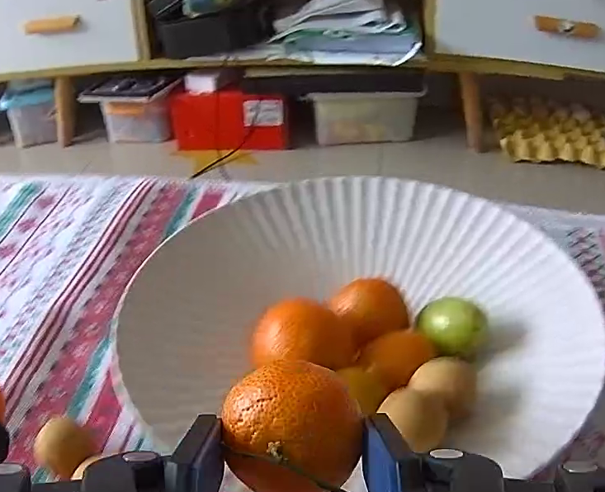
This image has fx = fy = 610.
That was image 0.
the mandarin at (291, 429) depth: 0.128 m
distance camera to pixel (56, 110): 1.244 m
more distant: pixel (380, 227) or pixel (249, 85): pixel (249, 85)
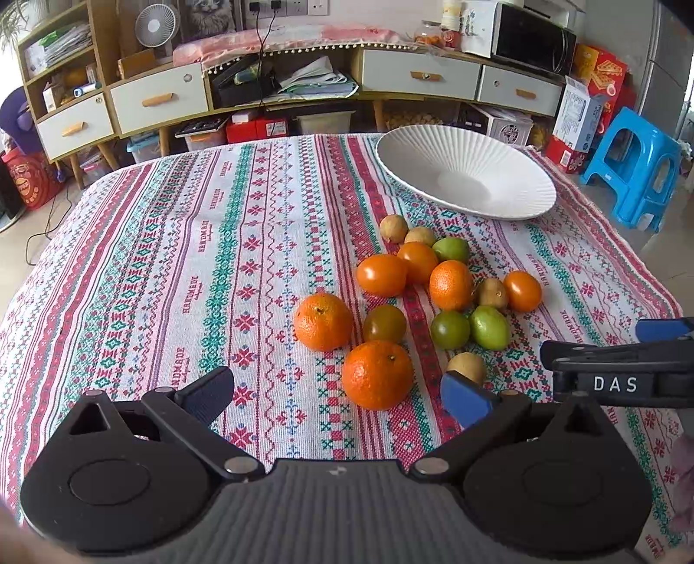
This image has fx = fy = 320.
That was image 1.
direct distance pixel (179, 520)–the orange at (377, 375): 0.138 m
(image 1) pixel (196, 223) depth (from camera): 0.295 m
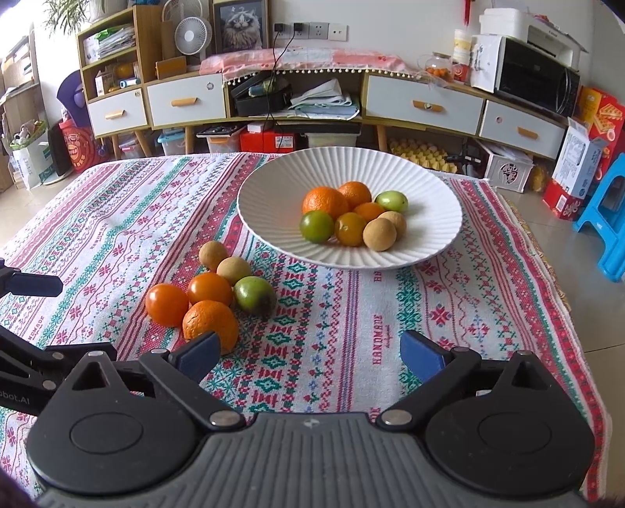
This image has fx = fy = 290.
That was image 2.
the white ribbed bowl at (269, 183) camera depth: 0.295 m
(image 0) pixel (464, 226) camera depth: 0.318 m
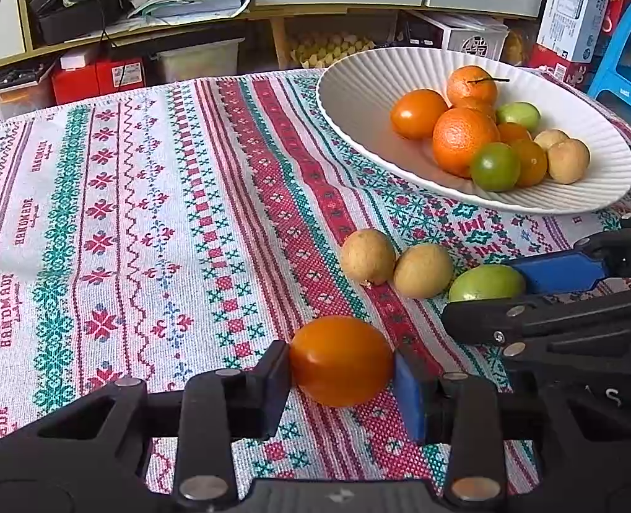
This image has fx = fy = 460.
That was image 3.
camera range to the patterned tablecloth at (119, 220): 0.232 m
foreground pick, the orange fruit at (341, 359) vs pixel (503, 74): the orange fruit at (341, 359)
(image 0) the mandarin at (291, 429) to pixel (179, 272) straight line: 0.177 m
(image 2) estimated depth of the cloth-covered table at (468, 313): 0.200 m
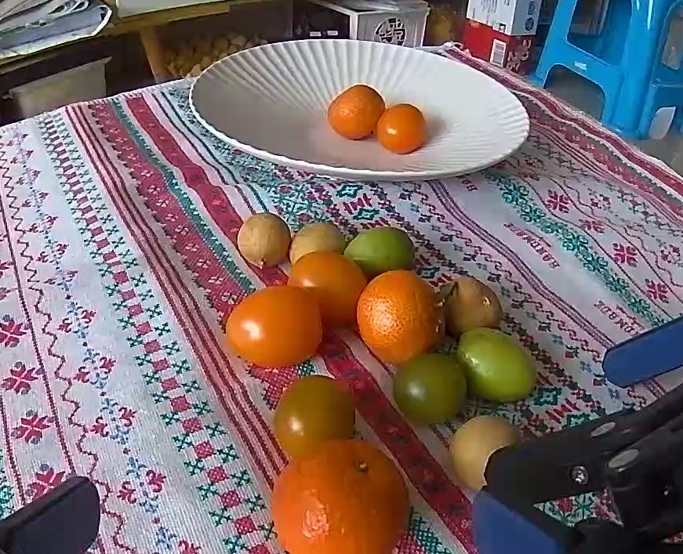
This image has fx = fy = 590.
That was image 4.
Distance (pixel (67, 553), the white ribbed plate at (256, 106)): 0.325 m
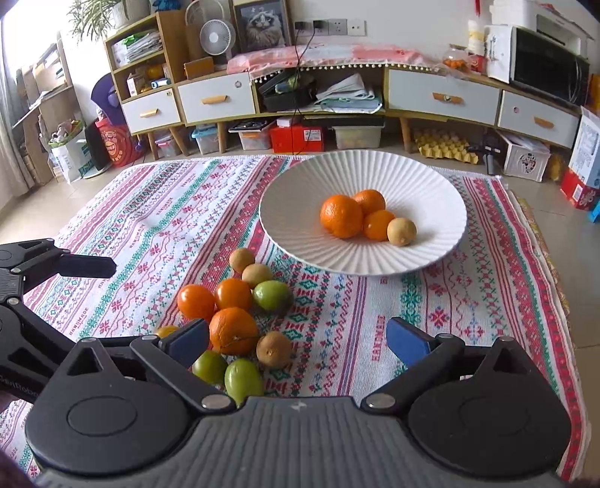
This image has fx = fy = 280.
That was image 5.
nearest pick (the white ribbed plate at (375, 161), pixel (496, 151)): the white ribbed plate at (375, 161)
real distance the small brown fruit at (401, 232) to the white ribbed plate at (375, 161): 0.139 m
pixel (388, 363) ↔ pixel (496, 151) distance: 1.195 m
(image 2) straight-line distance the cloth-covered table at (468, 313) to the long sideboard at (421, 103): 1.022 m
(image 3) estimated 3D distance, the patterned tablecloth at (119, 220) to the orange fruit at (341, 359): 0.154 m
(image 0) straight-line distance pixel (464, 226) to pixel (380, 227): 0.045 m
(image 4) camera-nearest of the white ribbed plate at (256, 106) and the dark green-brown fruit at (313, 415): the dark green-brown fruit
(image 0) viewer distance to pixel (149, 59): 1.136 m
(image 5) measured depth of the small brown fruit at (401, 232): 0.237 m
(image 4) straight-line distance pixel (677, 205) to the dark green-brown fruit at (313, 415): 0.326 m
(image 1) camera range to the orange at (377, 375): 0.170 m
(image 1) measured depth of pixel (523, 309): 0.229 m
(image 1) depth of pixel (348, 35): 0.853 m
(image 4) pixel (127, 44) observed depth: 1.198 m
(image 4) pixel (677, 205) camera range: 0.372 m
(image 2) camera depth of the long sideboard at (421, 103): 0.925 m
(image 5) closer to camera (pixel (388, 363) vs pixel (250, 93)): pixel (388, 363)
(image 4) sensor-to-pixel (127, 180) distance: 0.320 m
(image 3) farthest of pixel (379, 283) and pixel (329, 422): pixel (379, 283)
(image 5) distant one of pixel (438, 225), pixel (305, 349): pixel (438, 225)
